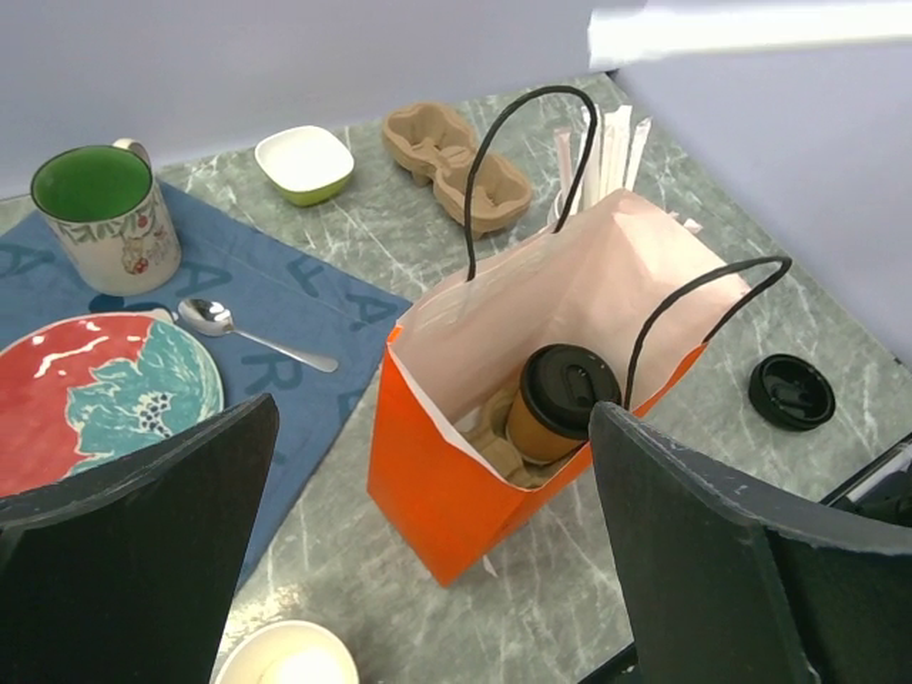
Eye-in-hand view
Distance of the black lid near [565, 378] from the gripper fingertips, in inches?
12.8 inches.
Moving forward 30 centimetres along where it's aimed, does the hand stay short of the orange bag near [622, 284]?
No.
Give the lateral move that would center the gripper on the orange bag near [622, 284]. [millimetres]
Right 132 millimetres.
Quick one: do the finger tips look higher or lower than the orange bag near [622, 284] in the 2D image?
Lower.
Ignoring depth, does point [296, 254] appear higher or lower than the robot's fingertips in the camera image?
Higher.
